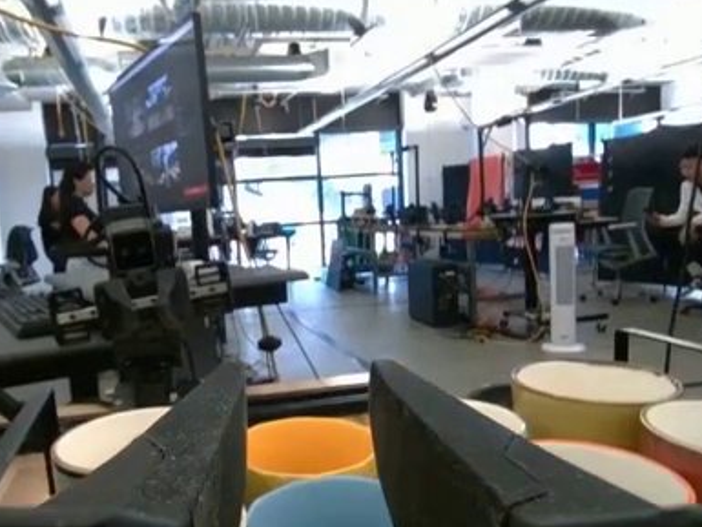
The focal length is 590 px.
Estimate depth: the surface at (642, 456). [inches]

~12.4 inches.

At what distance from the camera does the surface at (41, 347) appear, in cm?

~97.3 centimeters.

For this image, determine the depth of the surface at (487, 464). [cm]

~7.0 centimeters.

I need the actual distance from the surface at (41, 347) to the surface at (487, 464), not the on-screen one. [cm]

~107.1 centimeters.

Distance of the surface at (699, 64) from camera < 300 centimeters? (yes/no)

No.

